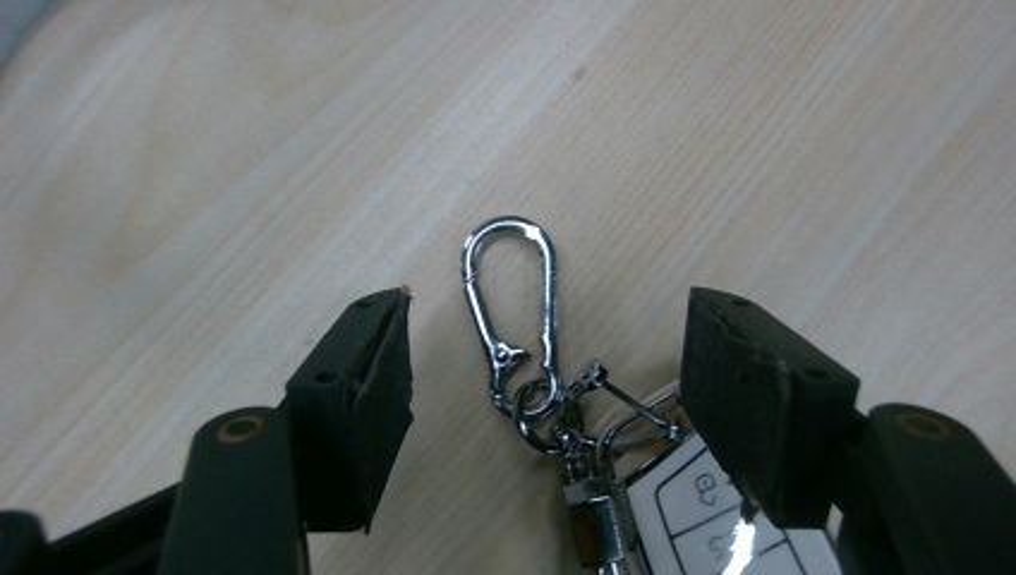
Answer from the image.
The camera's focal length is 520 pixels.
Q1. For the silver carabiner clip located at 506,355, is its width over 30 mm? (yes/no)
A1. No.

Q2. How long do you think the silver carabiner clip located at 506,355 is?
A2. 46 mm.

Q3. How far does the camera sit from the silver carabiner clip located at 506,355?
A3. 118 mm.

